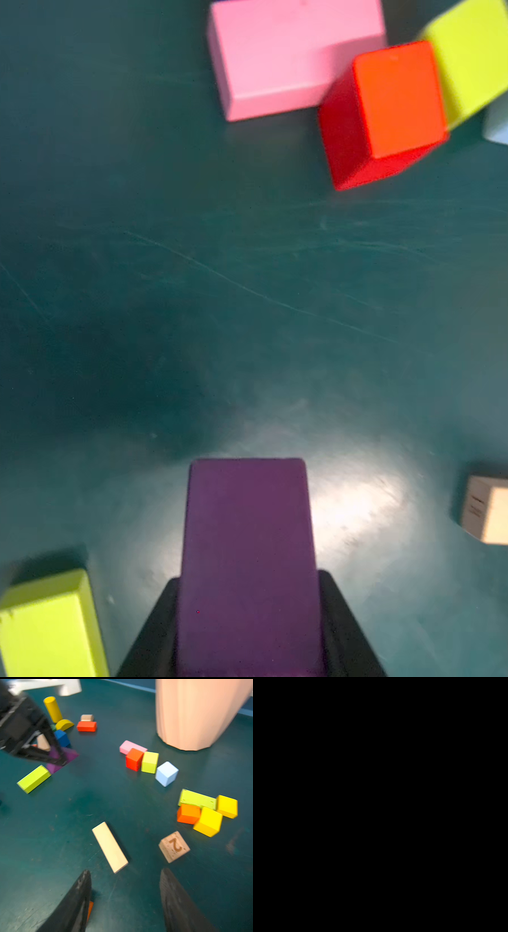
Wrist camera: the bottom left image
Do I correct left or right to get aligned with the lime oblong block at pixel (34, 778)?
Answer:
Left, that's it.
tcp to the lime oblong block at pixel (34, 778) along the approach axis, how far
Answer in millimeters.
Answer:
Something like 235 millimeters.
